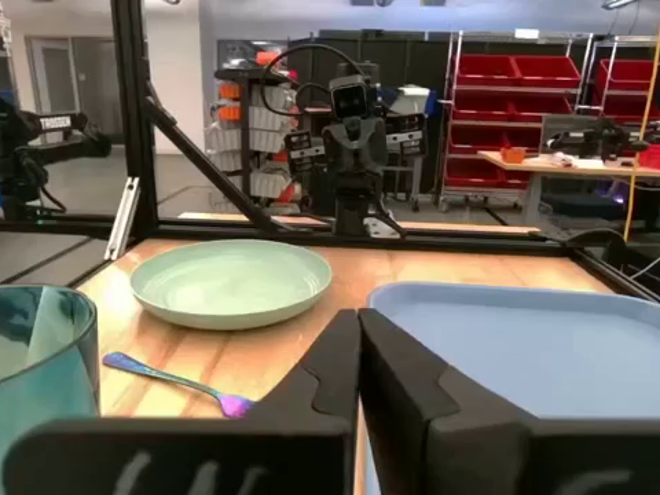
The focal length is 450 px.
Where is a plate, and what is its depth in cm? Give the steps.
Pixel: (219, 283)
Edge pixels: (131, 285), (329, 285)
Span in the image = 329 − 131 = 198 px
Actual span ≈ 23.8 cm
Distance from the camera = focal length × actual span ÷ span in the image = 450 × 23.8 ÷ 198 = 54.1 cm
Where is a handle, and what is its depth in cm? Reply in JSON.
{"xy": [114, 359], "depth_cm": 41.7}
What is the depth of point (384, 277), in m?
0.631
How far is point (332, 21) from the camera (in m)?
4.210
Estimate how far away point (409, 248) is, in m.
0.740
